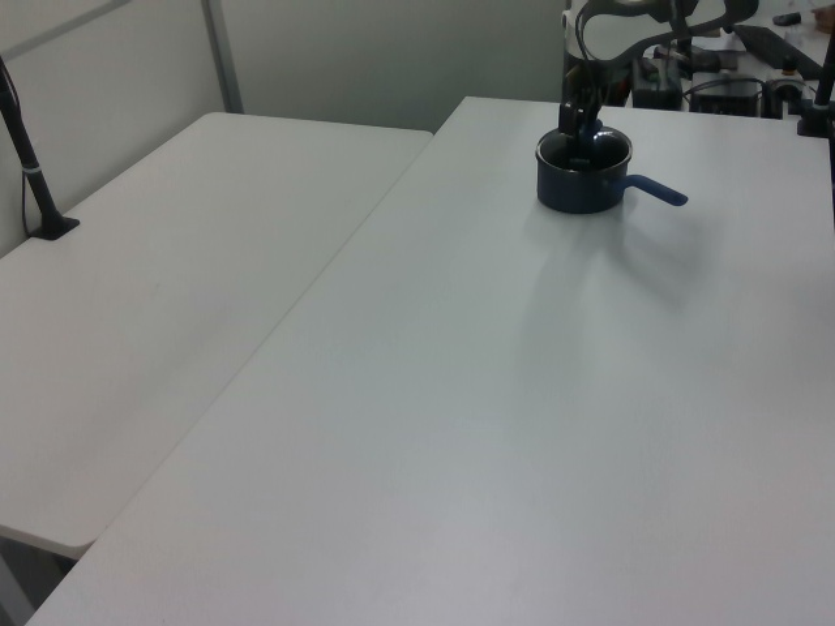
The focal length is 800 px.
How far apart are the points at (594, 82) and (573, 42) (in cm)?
8.0
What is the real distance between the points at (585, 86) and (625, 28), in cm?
22.4
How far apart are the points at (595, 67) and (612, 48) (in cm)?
17.1
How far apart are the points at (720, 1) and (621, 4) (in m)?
0.143
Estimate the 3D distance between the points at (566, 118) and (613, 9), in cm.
26.5
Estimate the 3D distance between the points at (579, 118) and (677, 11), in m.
0.340
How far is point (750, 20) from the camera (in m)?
1.023
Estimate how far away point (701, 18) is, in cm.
103.8
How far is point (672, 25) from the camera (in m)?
1.064
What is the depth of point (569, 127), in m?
1.378
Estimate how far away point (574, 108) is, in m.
1.333
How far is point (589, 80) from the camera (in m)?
1.316
